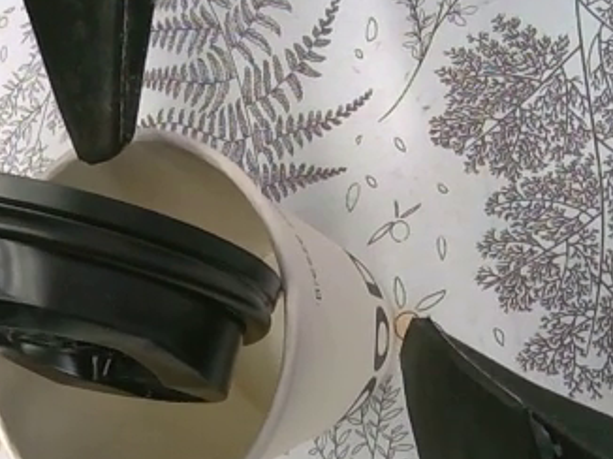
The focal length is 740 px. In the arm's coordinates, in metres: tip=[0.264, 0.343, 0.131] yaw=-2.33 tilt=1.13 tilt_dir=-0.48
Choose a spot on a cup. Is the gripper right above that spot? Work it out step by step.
Cup: pixel (79, 441)
Going straight down, the gripper lands at: (196, 342)
Error right in the image ≈ -0.027 m
Error up in the image ≈ -0.021 m
Image right, in the arm's axes = (cos(yaw), sin(yaw)) = (cos(-2.33), sin(-2.33)) = (-0.688, -0.725)
Image up, in the arm's axes = (-sin(yaw), cos(yaw)) = (0.725, -0.688)
Move = error right · image right + error up · image up = -0.027 · (-0.688, -0.725) + (-0.021) · (0.725, -0.688) = (0.003, 0.034) m
New position = tip + move = (0.264, 0.343) + (0.003, 0.034) = (0.267, 0.377) m
Length of the move = √(0.003² + 0.034²) = 0.034 m
Lined up (within 0.02 m)? 0.034 ≥ 0.02, so no
